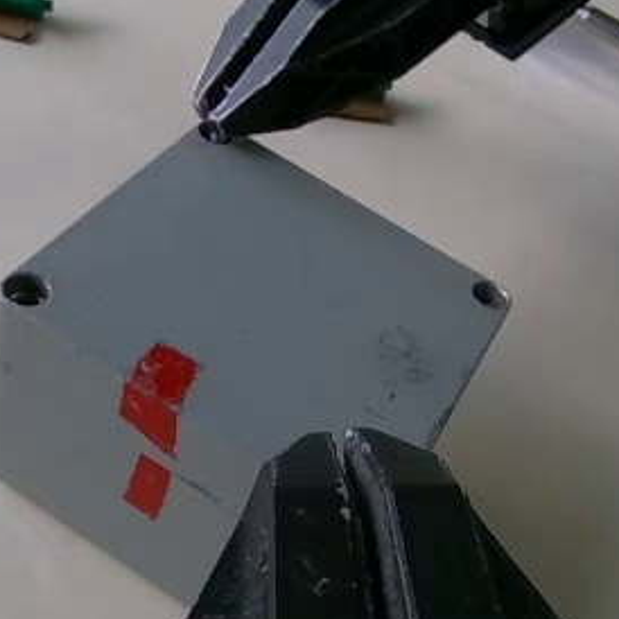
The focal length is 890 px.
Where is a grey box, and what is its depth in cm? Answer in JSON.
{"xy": [231, 308], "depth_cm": 16.4}
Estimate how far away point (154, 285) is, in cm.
16.3
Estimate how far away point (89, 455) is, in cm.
16.8
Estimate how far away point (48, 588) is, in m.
0.18
